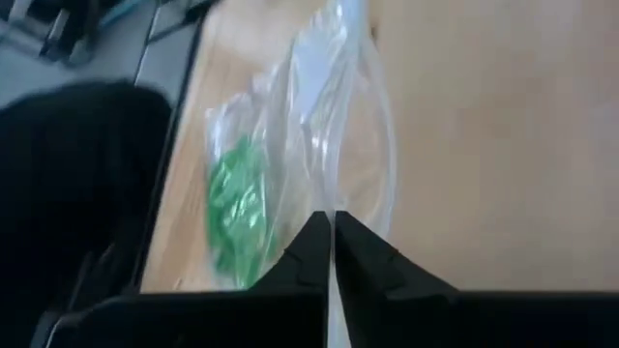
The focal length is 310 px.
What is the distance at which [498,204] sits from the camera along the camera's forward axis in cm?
12.8

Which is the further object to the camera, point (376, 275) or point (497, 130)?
point (497, 130)

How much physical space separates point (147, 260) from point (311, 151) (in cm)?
17.1

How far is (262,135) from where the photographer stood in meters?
0.21

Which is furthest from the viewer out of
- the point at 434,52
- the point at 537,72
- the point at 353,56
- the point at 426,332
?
the point at 353,56

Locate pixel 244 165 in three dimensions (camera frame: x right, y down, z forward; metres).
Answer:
(-0.042, -0.005, 0.210)

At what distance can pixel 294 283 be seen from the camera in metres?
0.06

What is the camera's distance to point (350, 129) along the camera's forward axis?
7.07 inches

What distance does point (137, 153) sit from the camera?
299 mm

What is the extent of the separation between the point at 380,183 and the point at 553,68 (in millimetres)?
88

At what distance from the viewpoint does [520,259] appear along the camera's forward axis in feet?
0.39

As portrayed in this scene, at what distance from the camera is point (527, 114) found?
131mm

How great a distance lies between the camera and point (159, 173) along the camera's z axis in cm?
28.0

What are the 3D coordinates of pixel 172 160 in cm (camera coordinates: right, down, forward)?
(-11.8, -1.0, 27.4)

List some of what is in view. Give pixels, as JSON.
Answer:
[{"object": "film", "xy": [332, 227]}]

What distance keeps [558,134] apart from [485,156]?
0.088 ft

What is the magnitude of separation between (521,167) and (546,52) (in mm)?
53

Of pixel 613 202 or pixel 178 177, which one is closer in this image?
pixel 613 202
